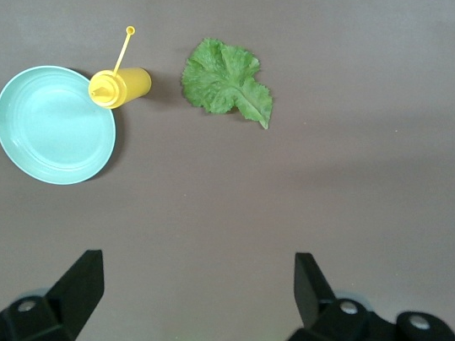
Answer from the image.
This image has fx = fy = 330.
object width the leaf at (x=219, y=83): 14.1 centimeters
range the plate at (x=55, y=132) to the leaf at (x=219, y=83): 29.4 centimeters
